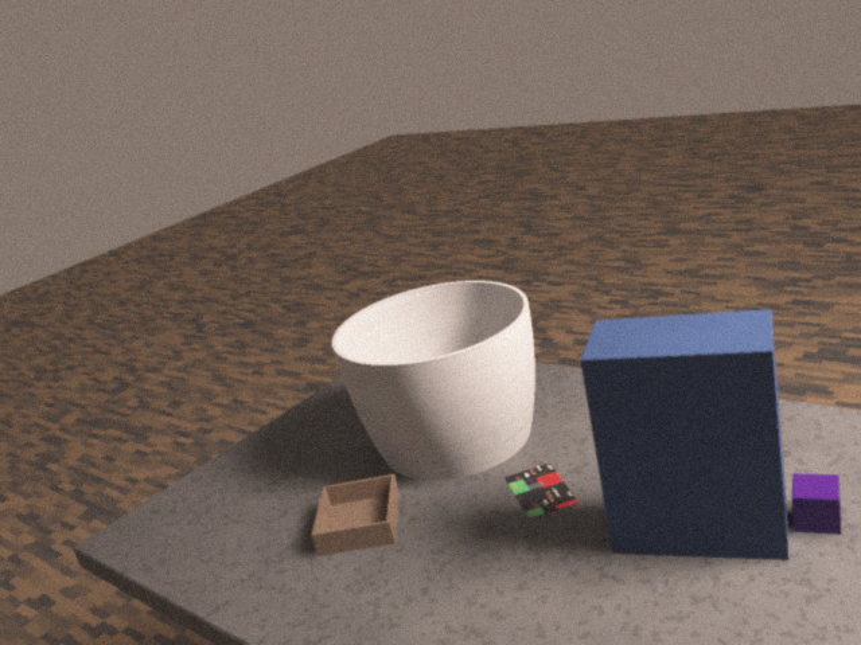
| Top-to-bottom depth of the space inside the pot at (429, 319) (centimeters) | 15.6 |
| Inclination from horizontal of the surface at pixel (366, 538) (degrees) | 90 |
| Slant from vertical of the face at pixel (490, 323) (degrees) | 6 |
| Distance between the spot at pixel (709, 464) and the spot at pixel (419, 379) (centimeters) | 30.9 |
